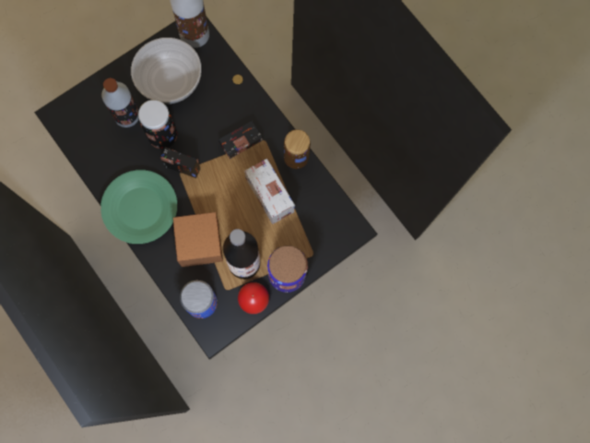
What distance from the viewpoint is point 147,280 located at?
2699mm

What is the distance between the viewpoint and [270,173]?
173.7 centimetres

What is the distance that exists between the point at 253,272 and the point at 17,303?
22.39 inches

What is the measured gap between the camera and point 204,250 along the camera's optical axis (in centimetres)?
168.4

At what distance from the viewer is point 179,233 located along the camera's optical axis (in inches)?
66.62

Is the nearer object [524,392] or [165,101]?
[165,101]

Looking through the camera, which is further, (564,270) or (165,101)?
(564,270)

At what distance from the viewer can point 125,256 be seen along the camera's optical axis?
271.8cm

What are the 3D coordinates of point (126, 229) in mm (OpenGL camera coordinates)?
(-403, -19, -1767)

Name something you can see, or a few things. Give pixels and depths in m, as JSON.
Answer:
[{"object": "box", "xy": [197, 239], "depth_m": 1.689}]

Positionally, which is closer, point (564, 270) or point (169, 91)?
point (169, 91)

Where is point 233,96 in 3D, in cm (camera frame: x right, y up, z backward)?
(-15.5, 31.6, -186.1)

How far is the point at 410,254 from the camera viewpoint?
2741mm

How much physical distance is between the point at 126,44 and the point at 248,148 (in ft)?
4.36

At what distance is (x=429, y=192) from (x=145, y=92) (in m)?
0.95

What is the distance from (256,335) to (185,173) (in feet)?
3.36

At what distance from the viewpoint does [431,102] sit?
188.1cm

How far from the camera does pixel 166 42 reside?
183.8cm
